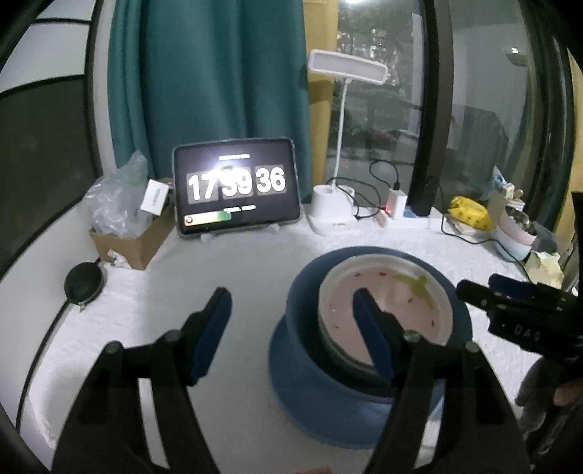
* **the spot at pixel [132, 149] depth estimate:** 38.1 centimetres.
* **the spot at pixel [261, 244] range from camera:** 40.3 centimetres.
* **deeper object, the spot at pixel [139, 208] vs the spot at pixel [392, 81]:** The spot at pixel [392, 81].
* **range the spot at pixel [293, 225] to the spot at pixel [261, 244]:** 9.2 centimetres.
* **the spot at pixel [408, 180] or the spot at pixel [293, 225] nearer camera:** The spot at pixel [293, 225].
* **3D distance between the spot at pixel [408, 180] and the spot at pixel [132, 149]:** 78.5 centimetres.
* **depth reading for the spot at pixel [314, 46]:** 30.9 centimetres.
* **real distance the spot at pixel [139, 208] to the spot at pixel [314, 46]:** 42.4 centimetres.
